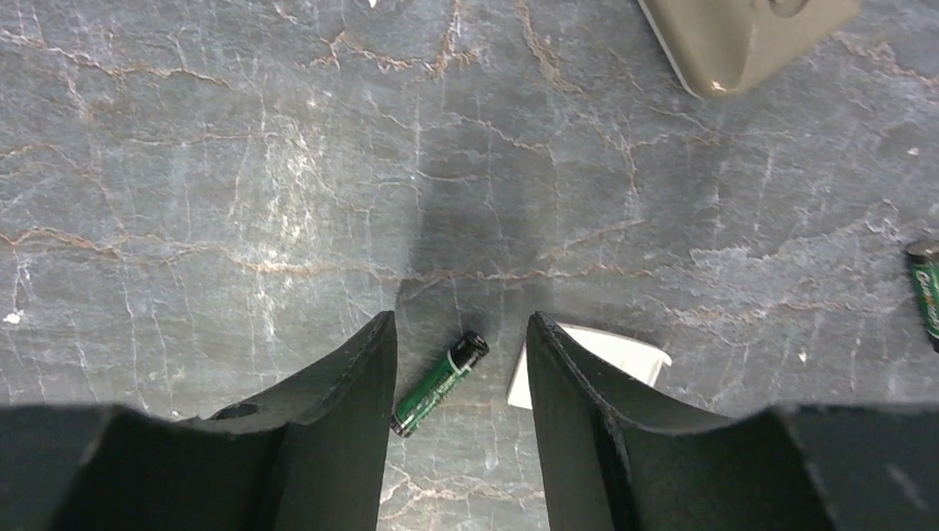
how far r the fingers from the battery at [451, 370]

~23 mm

